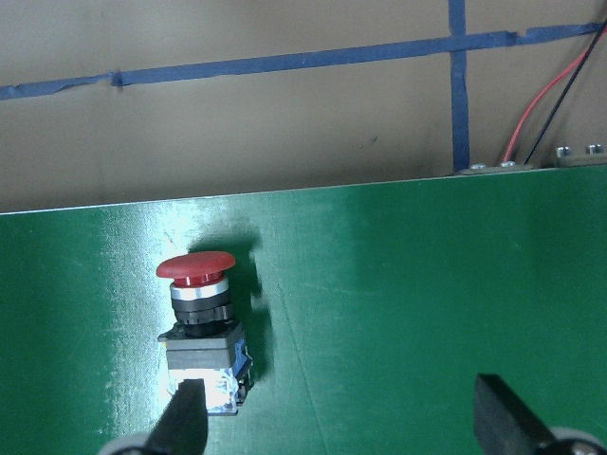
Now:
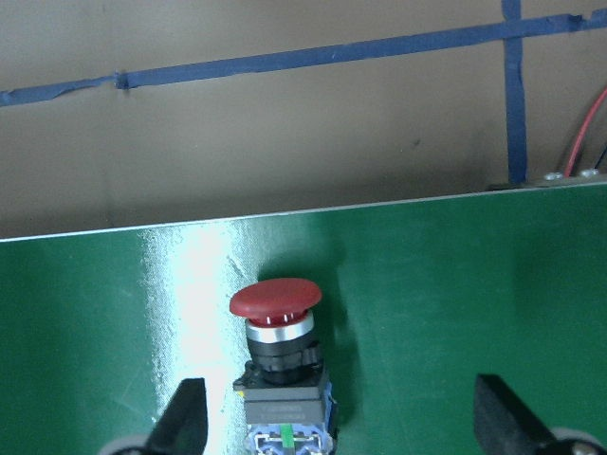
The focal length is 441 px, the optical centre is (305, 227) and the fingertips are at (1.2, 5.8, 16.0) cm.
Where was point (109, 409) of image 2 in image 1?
[60, 364]
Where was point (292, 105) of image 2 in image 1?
[266, 104]
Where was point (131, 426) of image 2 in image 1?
[77, 379]
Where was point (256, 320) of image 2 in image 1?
[178, 282]
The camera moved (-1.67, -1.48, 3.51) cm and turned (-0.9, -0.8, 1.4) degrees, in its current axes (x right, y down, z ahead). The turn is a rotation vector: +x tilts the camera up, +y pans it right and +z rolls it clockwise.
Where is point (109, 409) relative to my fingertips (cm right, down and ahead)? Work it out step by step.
Match in image 1: (60, 364)
Lens distortion: small
Without the rotation = (60, 364) rotated by (0.9, 0.8, -1.4) degrees = (72, 361)
Parallax in y = 361 - 409 = -48 px
Pixels from centre = 361 - 227 = 134 px
Depth = (focal length × move down - pixels from centre × move ahead) / parallax = (441 × (-1.48) - 134 × 3.51) / (-48) = (-652.68 - 470.34) / (-48) = -1123.02 / (-48) = 23.4 cm
Right of the camera = (x - centre x) × depth / focal length = (109 - 305) × 23.4 / 441 = -10.4 cm
Down from the camera = (y - centre y) × depth / focal length = (409 - 227) × 23.4 / 441 = 9.7 cm
Offset = (right, down, depth) - fingertips = (-10.4, 9.7, 23.4) - (1.2, 5.8, 16.0) = (-11.6, 3.9, 7.4) cm
Between the fingers? no
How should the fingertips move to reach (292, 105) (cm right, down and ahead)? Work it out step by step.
Match in image 1: (266, 104)
Lens distortion: small
Without the rotation = (266, 104) rotated by (0.9, 0.8, -1.4) degrees = (269, 98)
Parallax in x = 269 - 292 = -23 px
Pixels from centre = 269 - 305 = -36 px
Depth = (focal length × move right - pixels from centre × move ahead) / parallax = (441 × (-1.67) - (-36) × 3.51) / (-23) = (-736.47 - (-126.36)) / (-23) = -610.11 / (-23) = 26.5 cm
Right of the camera = (x - centre x) × depth / focal length = (292 - 305) × 26.5 / 441 = -0.8 cm
Down from the camera = (y - centre y) × depth / focal length = (105 - 227) × 26.5 / 441 = -7.3 cm
Offset = (right, down, depth) - fingertips = (-0.8, -7.3, 26.5) - (1.2, 5.8, 16.0) = (-2.0, -13.1, 10.5) cm
Between the fingers? no
